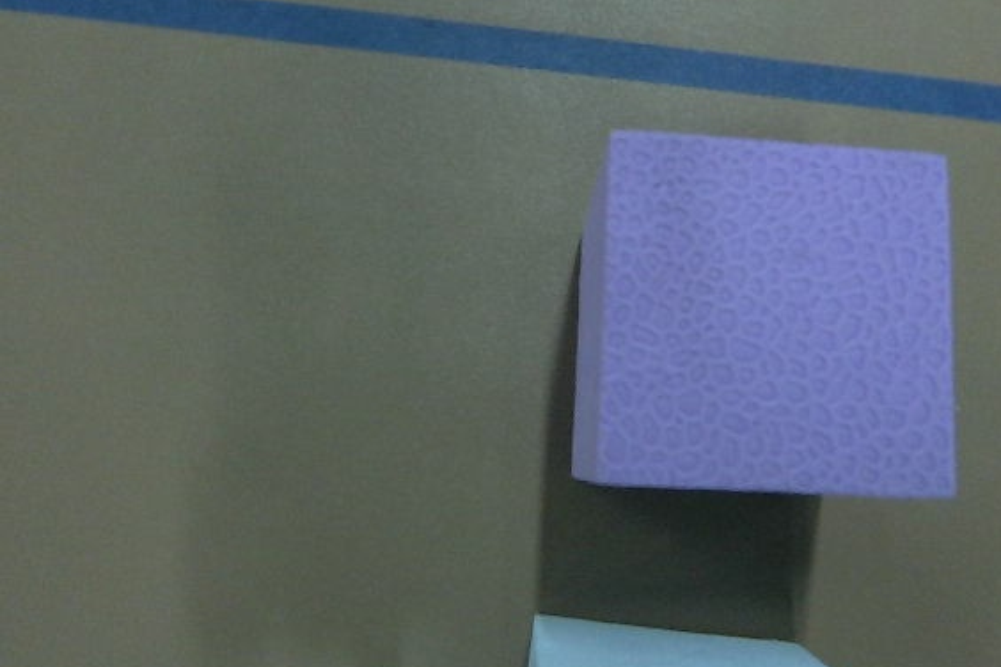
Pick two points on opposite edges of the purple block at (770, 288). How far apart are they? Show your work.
Real span ≈ 6.0 cm
Edges: (762, 489), (777, 142)
Span in the image = sqrt((777 - 762)^2 + (489 - 142)^2) = 347 px
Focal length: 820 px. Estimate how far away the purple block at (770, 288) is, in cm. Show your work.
Distance = focal length * real span / span in the image = 820 * 6.0 / 347 = 14.2 cm
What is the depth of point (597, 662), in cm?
15.4
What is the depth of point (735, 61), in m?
0.208
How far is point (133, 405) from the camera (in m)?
0.186
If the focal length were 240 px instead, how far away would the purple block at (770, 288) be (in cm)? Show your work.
Distance = focal length * real span / span in the image = 240 * 6.0 / 347 = 4.1 cm
